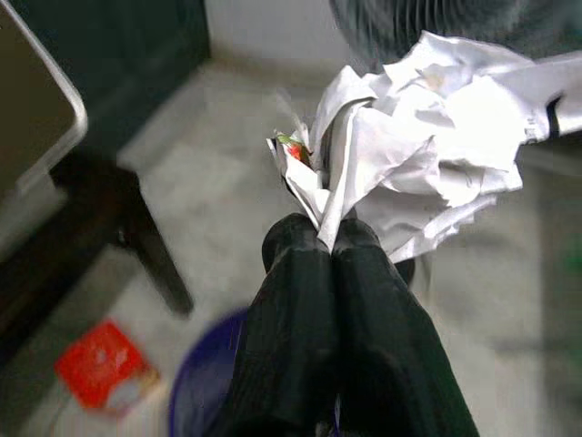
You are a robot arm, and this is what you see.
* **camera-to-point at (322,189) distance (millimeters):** 95
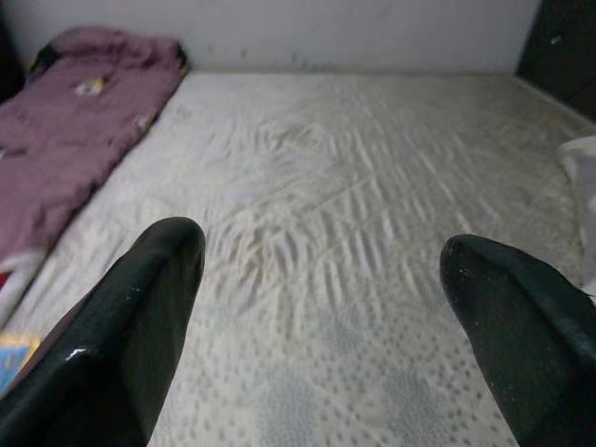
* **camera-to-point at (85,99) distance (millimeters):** 1071
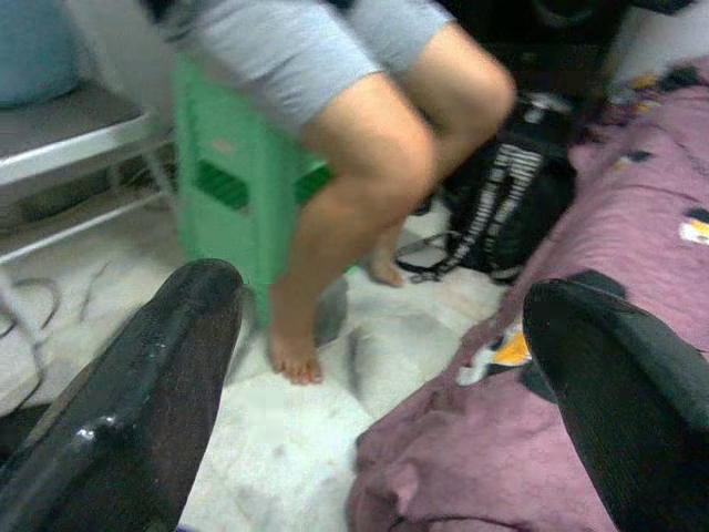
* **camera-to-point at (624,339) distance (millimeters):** 70
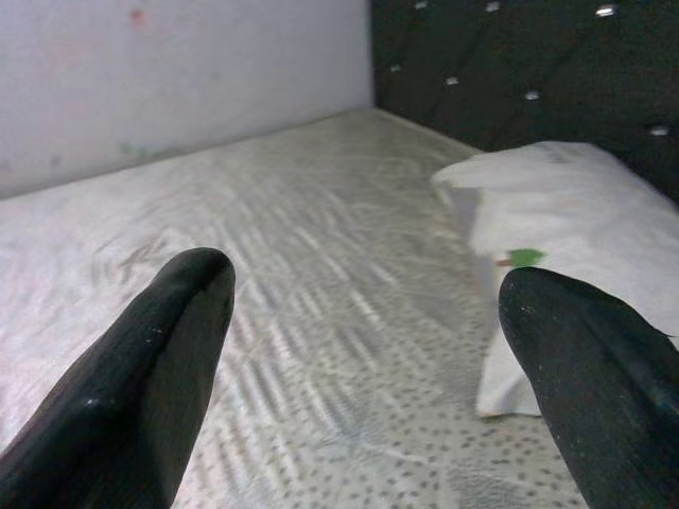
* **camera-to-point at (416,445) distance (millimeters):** 497
